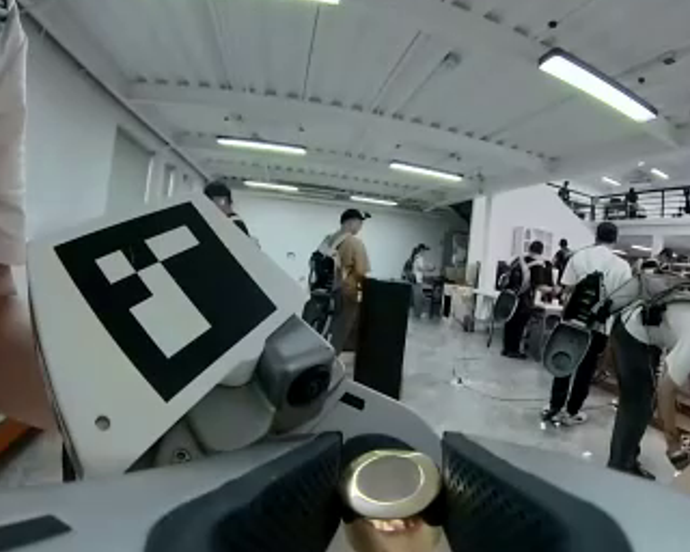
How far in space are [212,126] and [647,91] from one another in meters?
5.07

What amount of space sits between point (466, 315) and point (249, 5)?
4.67 metres

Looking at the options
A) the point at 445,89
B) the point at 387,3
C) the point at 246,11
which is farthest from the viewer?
the point at 445,89

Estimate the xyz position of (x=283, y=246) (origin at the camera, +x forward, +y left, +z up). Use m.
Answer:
(5.300, 1.002, 0.471)

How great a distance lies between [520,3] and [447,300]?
4.21 m

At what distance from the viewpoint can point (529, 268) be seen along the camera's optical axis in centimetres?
368.0

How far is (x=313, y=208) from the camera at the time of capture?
5.25 metres

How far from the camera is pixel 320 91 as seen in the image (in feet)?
10.37

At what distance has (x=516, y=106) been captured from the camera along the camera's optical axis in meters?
2.74

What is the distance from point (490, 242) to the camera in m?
4.48

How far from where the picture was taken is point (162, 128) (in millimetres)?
4167

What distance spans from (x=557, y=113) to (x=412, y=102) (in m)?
1.50

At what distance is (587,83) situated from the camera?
154.7 centimetres

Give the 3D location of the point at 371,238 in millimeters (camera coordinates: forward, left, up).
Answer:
(5180, -427, 608)

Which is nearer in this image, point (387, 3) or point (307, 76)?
point (387, 3)

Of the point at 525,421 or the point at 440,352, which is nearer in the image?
the point at 525,421

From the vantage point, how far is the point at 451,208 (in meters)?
5.02

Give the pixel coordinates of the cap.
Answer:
[393,486]
